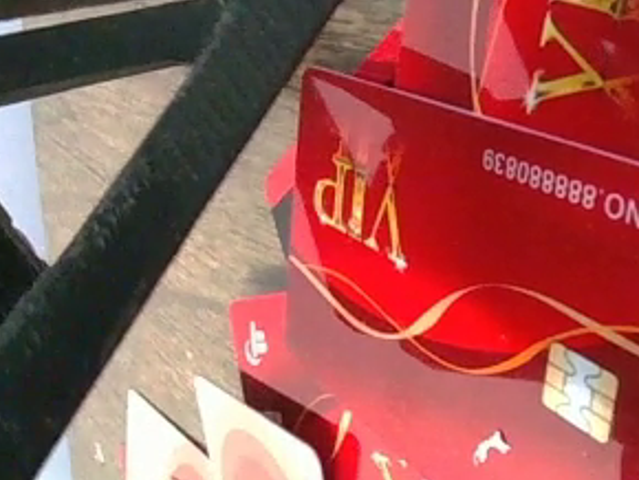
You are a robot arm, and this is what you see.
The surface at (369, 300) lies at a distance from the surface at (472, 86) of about 42 millimetres.
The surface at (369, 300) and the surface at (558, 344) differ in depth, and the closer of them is the surface at (558, 344).
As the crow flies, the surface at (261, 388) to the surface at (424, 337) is 73 millimetres.
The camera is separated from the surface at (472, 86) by 111 millimetres.
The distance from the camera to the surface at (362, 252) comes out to 138 millimetres.
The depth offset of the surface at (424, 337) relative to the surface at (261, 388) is -65 millimetres.
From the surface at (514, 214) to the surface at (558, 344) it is 17 millimetres.
